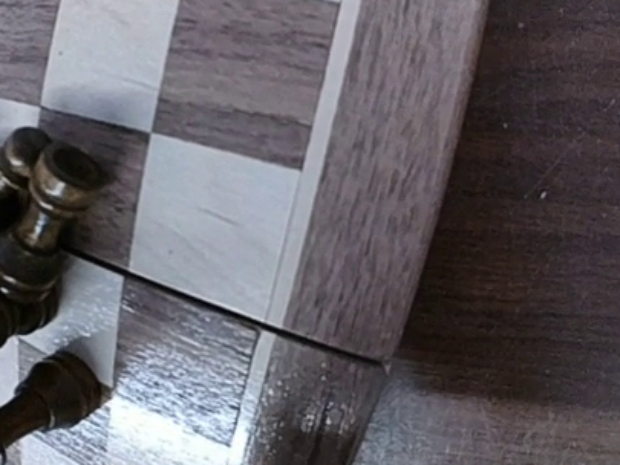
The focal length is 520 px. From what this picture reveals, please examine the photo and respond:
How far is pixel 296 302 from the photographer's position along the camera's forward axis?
0.302 ft

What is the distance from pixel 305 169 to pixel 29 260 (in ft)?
0.185

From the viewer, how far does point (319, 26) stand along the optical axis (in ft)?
0.272

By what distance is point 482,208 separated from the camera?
10.5 cm

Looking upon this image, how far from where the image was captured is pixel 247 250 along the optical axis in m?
0.093

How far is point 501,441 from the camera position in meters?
0.112

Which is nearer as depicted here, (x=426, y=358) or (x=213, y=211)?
(x=213, y=211)

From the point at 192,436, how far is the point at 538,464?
3.23 inches

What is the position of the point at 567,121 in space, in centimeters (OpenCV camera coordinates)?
(5.3, -2.3, 9.7)

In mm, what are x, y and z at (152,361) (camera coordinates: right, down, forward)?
(-33, 27, 103)

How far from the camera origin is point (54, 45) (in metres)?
0.098

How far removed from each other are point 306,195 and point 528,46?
57 mm

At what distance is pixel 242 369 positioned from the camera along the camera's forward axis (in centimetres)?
9.7

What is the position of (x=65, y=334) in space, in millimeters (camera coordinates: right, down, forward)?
(-56, 24, 109)

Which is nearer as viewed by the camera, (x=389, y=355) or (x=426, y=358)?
(x=389, y=355)

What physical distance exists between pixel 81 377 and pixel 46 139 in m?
0.053

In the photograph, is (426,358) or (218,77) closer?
(218,77)

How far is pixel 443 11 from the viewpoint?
7.7cm

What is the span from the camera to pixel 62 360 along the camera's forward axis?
106 millimetres

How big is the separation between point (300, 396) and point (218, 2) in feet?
0.244

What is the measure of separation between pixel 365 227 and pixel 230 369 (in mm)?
39
